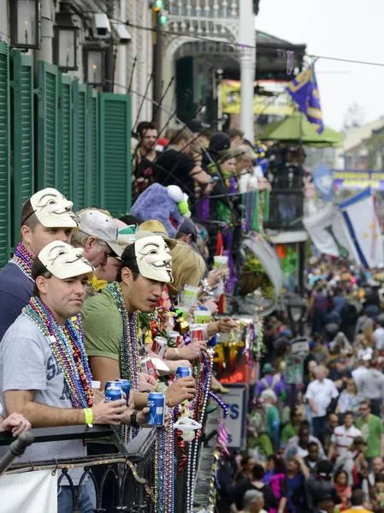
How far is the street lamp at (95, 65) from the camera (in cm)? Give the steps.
Opposite edges: (94, 48), (94, 86)
Real span ≈ 32.0 cm
Apparent span = 86 - 48 = 38 px
Focal length ≈ 1510 px
Depth = focal length · real span / apparent span = 1510 · 32.0 / 38 = 1271.6 cm
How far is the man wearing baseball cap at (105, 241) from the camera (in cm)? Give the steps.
Opposite edges: (72, 238), (135, 237)
Real span ≈ 28.9 cm
Apparent span = √((135 - 72)² + (238 - 237)²) = 63 px
Depth = focal length · real span / apparent span = 1510 · 28.9 / 63 = 692.7 cm
